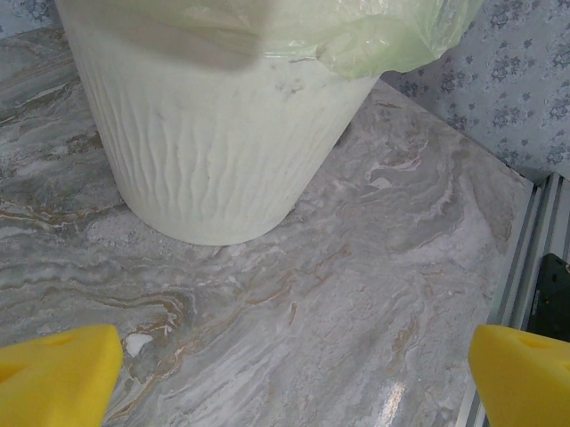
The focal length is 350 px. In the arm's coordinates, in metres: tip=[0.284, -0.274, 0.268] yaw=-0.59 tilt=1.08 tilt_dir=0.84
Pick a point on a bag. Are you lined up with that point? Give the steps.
Bag: at (392, 36)
Going straight down, the gripper lands at: (218, 420)
Error right in the image ≈ 0.043 m
Error up in the image ≈ 0.141 m
Image right, in the arm's axes = (cos(yaw), sin(yaw)) = (cos(-0.59), sin(-0.59)) = (0.831, -0.556)
Image up, in the arm's axes = (-sin(yaw), cos(yaw)) = (0.556, 0.831)
Move = error right × image right + error up × image up = 0.043 × (0.831, -0.556) + 0.141 × (0.556, 0.831) = (0.114, 0.093) m
New position = tip + move = (0.284, -0.274) + (0.114, 0.093) = (0.398, -0.181) m
Length of the move = √(0.114² + 0.093²) = 0.147 m
Lined up (within 0.02 m)? 0.147 ≥ 0.02, so no
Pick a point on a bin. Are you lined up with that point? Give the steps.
Bin: at (214, 151)
Going straight down, the gripper lands at: (218, 420)
Error right in the image ≈ -0.033 m
Error up in the image ≈ 0.145 m
Image right, in the arm's axes = (cos(yaw), sin(yaw)) = (cos(-0.59), sin(-0.59)) = (0.831, -0.556)
Image up, in the arm's axes = (-sin(yaw), cos(yaw)) = (0.556, 0.831)
Move = error right × image right + error up × image up = -0.033 × (0.831, -0.556) + 0.145 × (0.556, 0.831) = (0.053, 0.139) m
New position = tip + move = (0.284, -0.274) + (0.053, 0.139) = (0.337, -0.135) m
Length of the move = √(0.053² + 0.139²) = 0.149 m
Lined up (within 0.02 m)? 0.149 ≥ 0.02, so no
